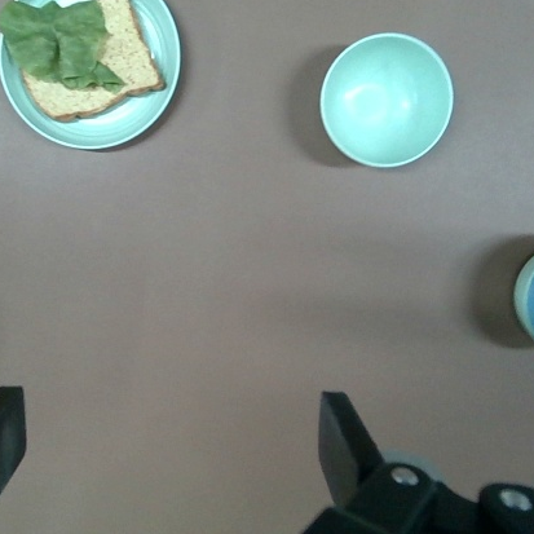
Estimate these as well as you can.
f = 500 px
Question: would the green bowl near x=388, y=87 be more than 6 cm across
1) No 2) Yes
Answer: 2

